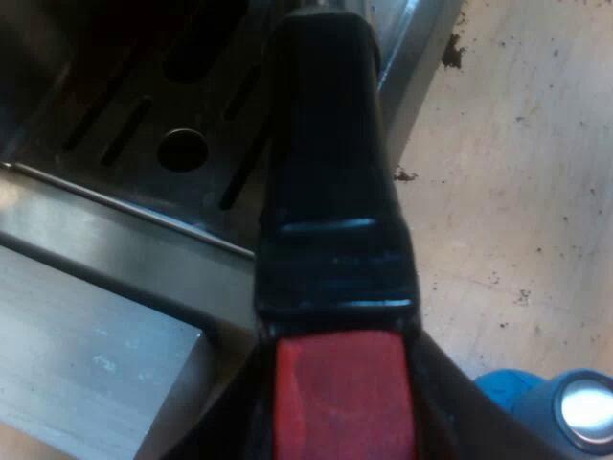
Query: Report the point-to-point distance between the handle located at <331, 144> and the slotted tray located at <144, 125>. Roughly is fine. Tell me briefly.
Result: Estimated: 14 cm.
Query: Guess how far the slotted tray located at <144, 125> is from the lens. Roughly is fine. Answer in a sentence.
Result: The camera is 22 cm from the slotted tray located at <144, 125>.
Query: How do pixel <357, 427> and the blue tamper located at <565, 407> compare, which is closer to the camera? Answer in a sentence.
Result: It looks like pixel <357, 427> is nearer.
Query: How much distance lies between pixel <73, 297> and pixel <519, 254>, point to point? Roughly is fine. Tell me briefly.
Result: Approximately 19 cm.
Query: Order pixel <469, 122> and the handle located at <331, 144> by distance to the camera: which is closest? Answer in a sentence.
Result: The handle located at <331, 144> sits closer.
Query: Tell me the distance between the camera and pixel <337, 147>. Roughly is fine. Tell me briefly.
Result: Roughly 11 cm from the viewpoint.
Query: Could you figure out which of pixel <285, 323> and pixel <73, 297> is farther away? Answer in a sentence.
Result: That would be pixel <73, 297>.
